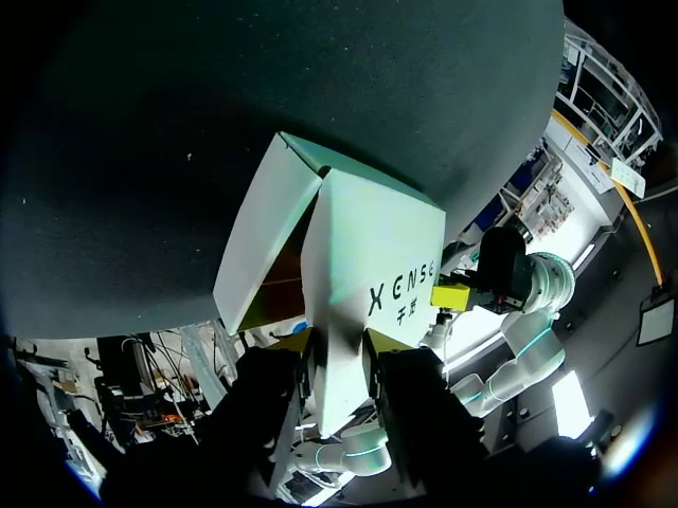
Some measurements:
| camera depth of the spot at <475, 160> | 10 inches |
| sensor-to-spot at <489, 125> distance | 8 inches |
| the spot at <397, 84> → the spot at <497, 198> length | 179 inches |
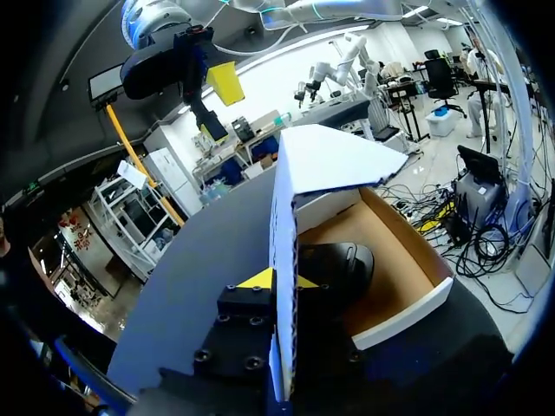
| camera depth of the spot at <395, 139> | 56 inches |
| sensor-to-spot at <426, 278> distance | 4 inches |
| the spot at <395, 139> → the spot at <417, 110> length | 90 inches |
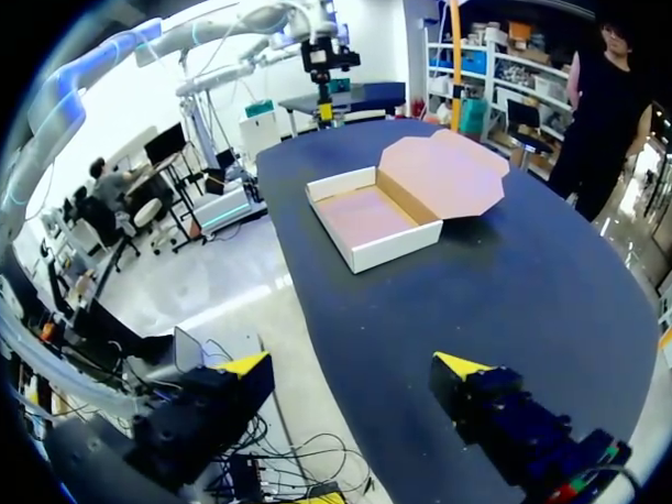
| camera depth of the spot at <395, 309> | 10 inches |
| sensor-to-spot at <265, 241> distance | 62 inches |
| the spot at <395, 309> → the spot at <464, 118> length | 112 inches |
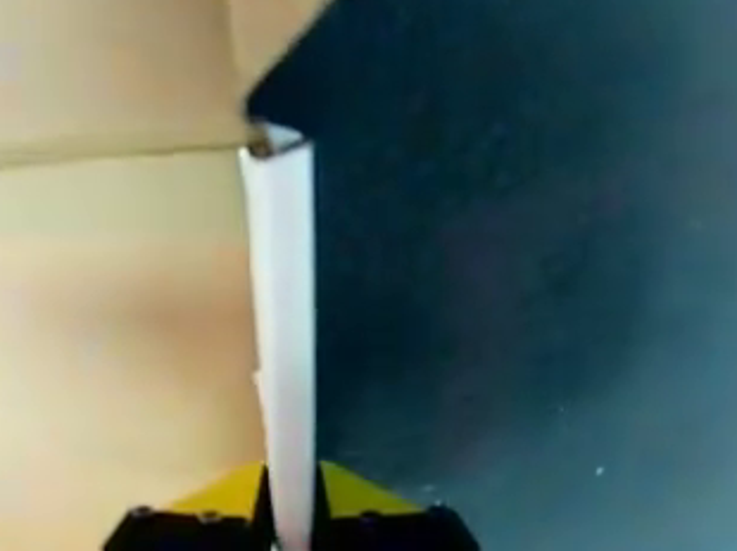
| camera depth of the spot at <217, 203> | 3 inches |
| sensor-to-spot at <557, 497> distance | 5 inches |
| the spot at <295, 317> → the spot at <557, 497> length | 4 inches |
